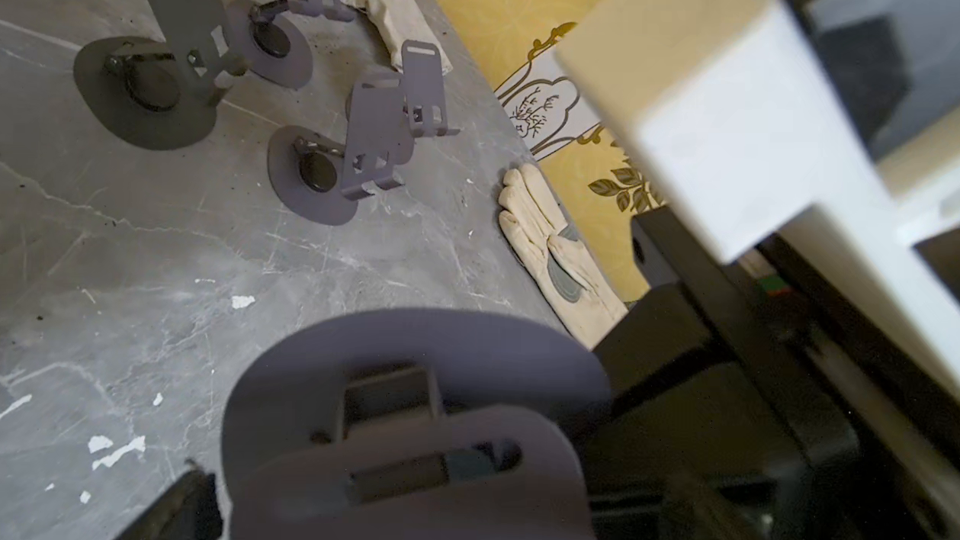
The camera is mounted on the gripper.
(1) how far is the dark grey metal phone stand at x=268, y=38 off the gripper line vertically in the hand cam
Solution: 0.5 inches up
(2) right shift needed to reach the dark grey metal phone stand at x=268, y=38?
Solution: no
(3) After a 9 inches push forward along its pointing axis, is the end effector still shy of the dark grey metal phone stand at x=268, y=38?
Solution: yes
